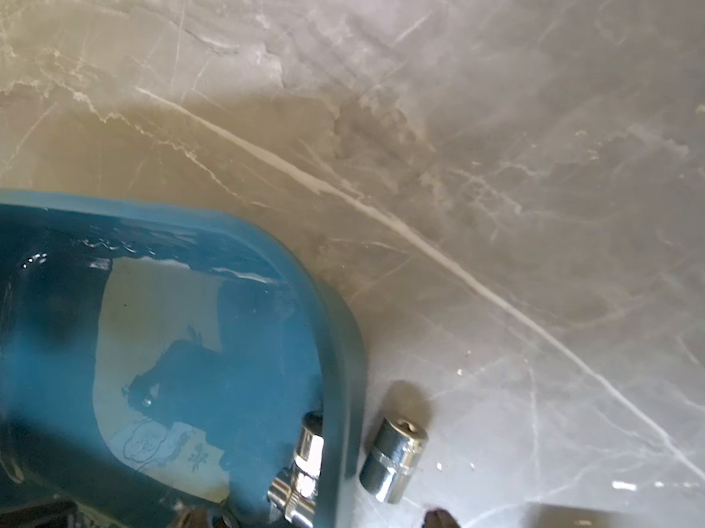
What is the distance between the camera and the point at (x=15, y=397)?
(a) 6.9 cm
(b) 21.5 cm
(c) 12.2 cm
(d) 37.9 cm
(b)
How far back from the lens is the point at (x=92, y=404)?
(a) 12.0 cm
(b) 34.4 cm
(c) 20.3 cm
(c)
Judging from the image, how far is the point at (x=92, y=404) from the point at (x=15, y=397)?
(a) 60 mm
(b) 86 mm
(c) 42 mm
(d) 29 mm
(a)
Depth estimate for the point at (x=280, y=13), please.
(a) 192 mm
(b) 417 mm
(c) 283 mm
(a)
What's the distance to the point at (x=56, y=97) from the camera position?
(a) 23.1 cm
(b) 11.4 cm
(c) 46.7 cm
(a)
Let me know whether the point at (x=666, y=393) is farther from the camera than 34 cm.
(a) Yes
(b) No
(b)
